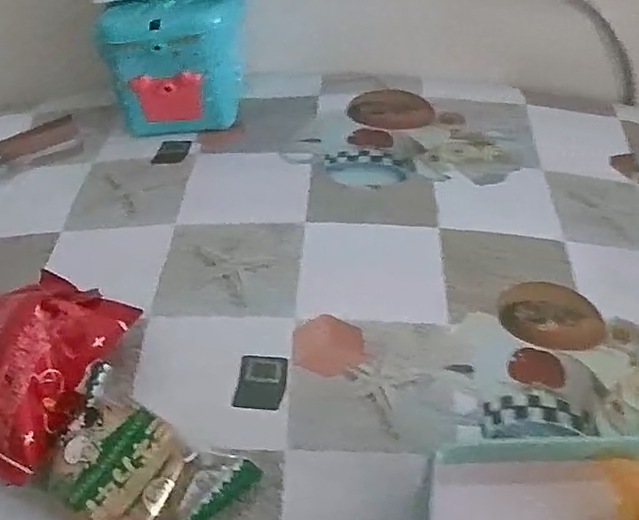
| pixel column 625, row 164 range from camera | 0.34 m |
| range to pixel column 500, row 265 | 0.28 m |
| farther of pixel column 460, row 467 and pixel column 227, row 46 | pixel column 227, row 46 |
